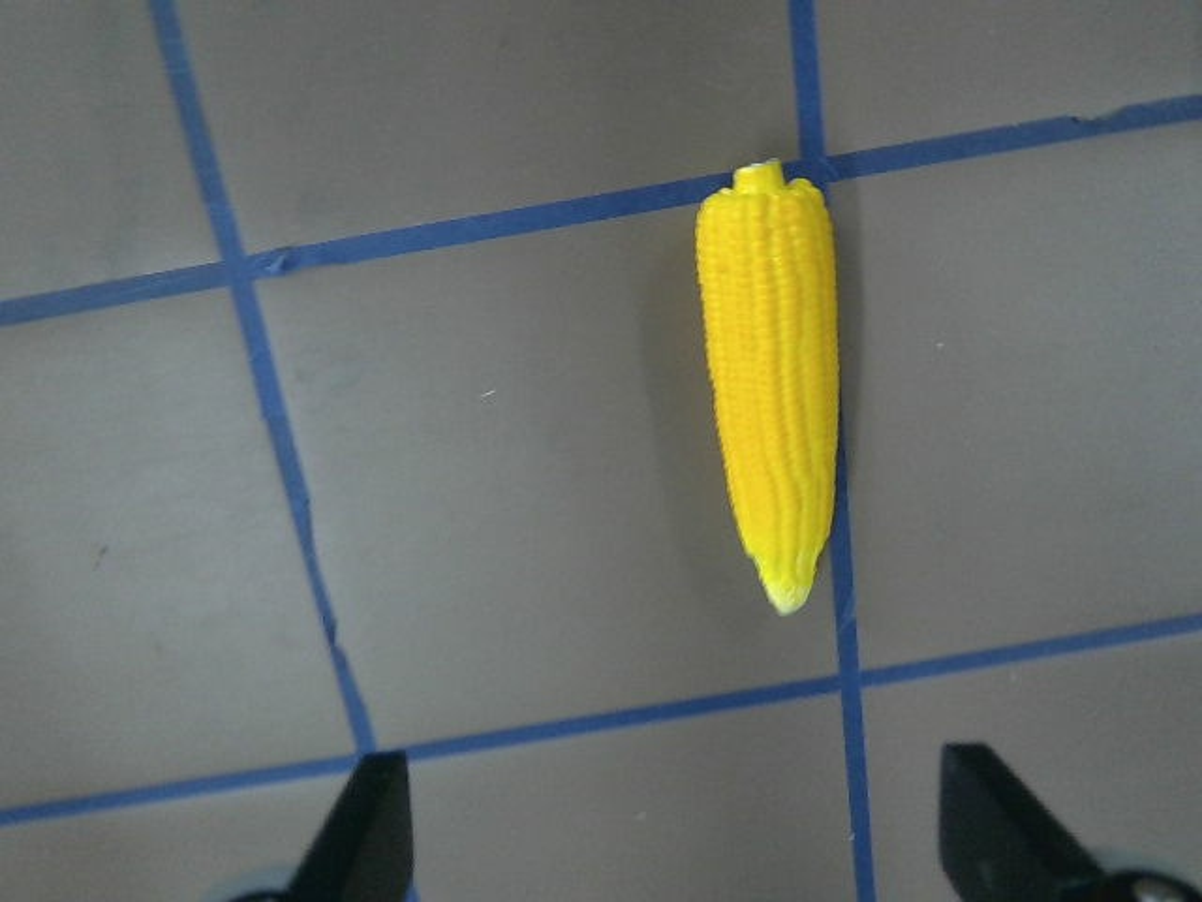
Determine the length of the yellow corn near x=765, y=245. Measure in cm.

18.8

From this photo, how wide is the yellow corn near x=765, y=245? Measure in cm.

4.7

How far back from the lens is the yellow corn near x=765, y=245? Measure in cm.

31.3

